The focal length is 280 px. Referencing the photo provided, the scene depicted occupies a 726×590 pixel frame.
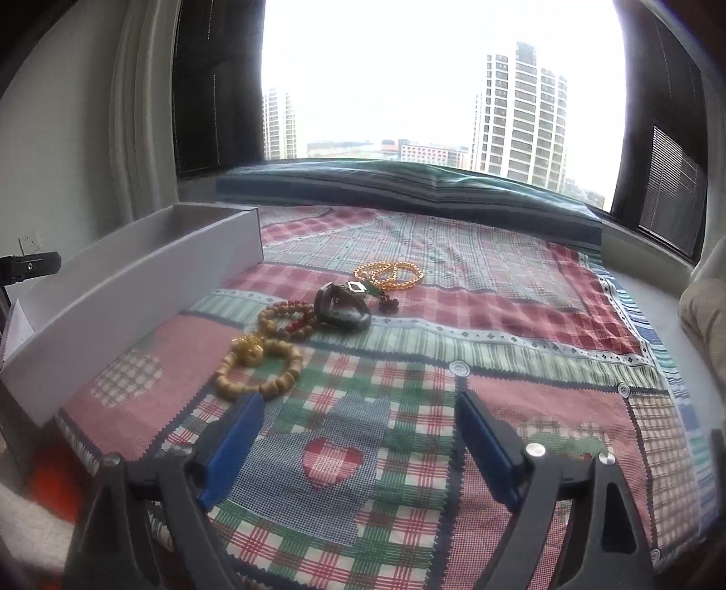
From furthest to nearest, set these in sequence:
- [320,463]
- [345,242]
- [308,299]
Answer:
[345,242] → [308,299] → [320,463]

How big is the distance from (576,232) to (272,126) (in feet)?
3.364

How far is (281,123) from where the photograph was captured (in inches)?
30.63

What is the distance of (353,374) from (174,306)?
27.7 cm

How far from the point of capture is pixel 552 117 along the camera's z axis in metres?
0.533

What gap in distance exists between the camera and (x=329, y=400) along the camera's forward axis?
245mm

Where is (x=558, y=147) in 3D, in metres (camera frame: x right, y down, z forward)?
(0.621, -0.514, 0.581)

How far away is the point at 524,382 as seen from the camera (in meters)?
0.255

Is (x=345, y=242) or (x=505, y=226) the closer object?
(x=345, y=242)

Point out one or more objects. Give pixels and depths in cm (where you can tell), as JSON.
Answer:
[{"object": "wooden bead bracelet", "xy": [261, 368]}, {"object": "brown-and-red bead strand", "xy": [291, 318]}, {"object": "patchwork quilt", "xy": [409, 345], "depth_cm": 30.2}]

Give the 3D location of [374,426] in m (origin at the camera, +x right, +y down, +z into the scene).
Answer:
(0.014, 0.096, 0.223)

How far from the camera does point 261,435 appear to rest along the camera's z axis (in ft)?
0.697

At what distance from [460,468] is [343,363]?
0.512ft

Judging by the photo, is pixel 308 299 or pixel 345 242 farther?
pixel 345 242

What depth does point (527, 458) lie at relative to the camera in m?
0.062

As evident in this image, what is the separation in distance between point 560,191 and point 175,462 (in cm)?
100.7

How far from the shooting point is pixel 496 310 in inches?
13.96

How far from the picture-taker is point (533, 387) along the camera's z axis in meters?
0.249
